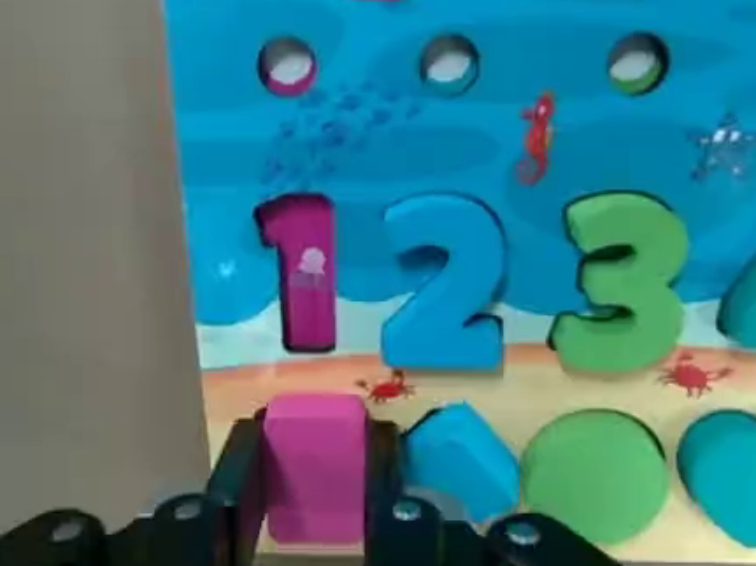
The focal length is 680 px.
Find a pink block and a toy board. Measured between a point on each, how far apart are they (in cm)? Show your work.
Pink block: at (313, 428), depth: about 13.8 cm
Toy board: at (544, 99), depth: about 12.3 cm
Offset across the image: about 7.7 cm
Depth offset = 13.8 - 12.3 = 1.5 cm
Total distance = sqrt(offset across the image^2 + depth offset^2) = sqrt(7.7^2 + 1.5^2) = 7.8 cm
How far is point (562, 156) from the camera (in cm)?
12.7
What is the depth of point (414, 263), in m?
0.14
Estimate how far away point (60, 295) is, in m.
0.16
